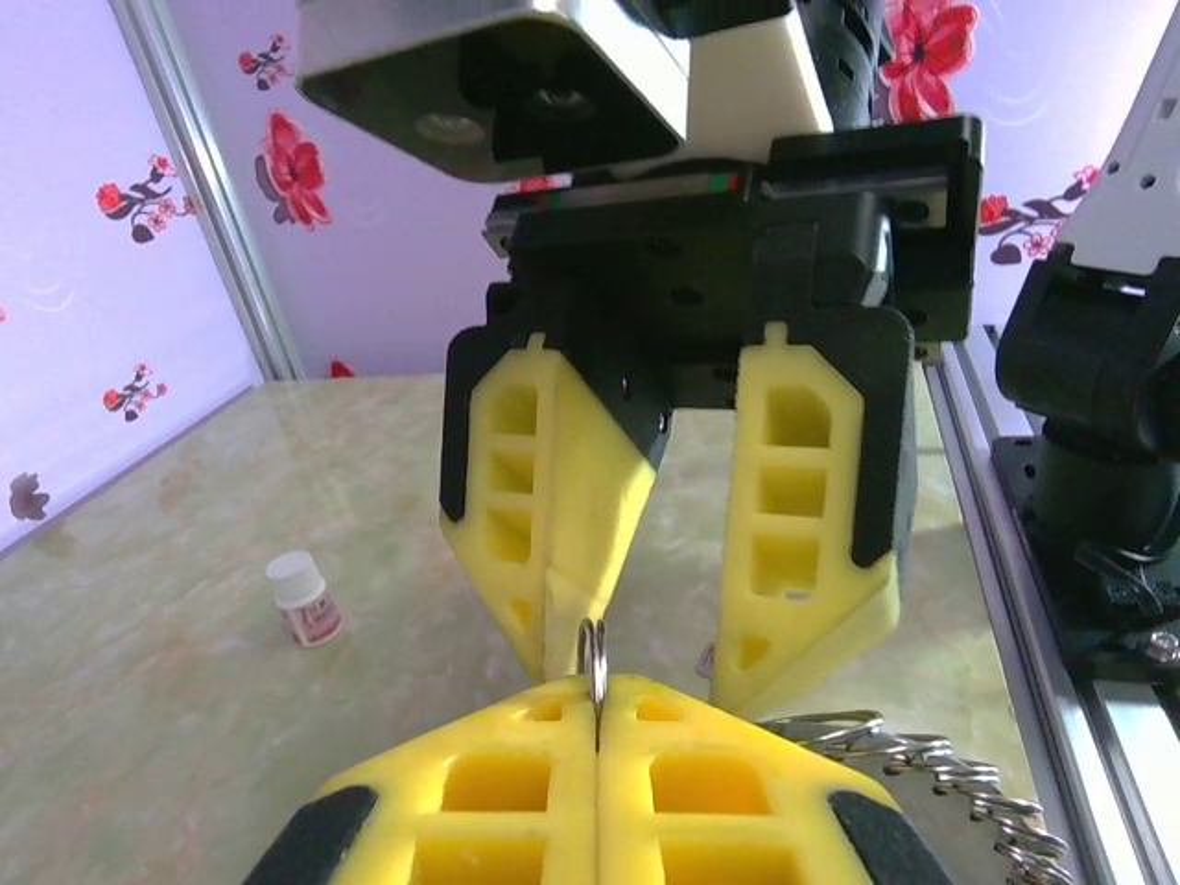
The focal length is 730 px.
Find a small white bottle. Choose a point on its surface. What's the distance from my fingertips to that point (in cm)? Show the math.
Where the fingertips would meet: pixel (598, 668), depth ≈ 9.5 cm
Small white bottle: pixel (308, 609), depth ≈ 40.9 cm
Forward = object depth − fingertip depth = 40.9 − 9.5 = 31.4 cm
Right of the fingertips ≈ -16.0 cm
Down from the fingertips ≈ 6.5 cm
Total distance = √(forward² + right² + down²) = √(31.4² + (-16.0)² + 6.5²) = 35.8 cm
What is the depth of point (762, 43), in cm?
11.1
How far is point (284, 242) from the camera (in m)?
0.815
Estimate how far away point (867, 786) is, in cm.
6.5
